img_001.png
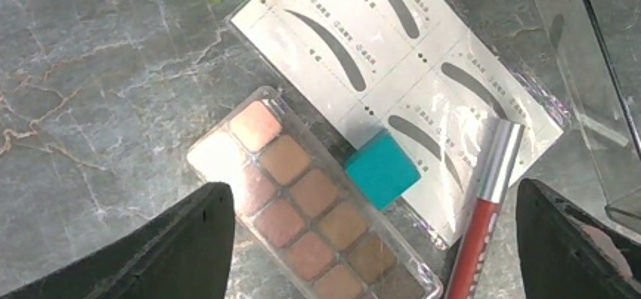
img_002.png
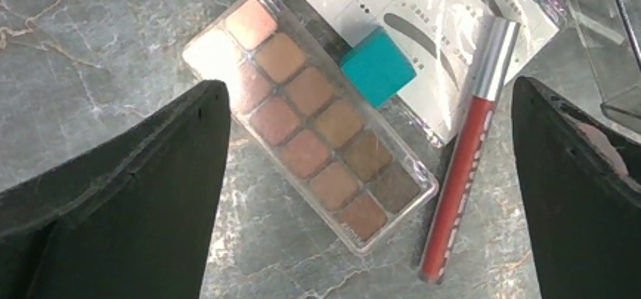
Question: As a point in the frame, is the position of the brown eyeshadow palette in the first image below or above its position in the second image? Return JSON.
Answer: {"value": "below"}

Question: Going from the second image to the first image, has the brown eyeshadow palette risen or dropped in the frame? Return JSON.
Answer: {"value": "dropped"}

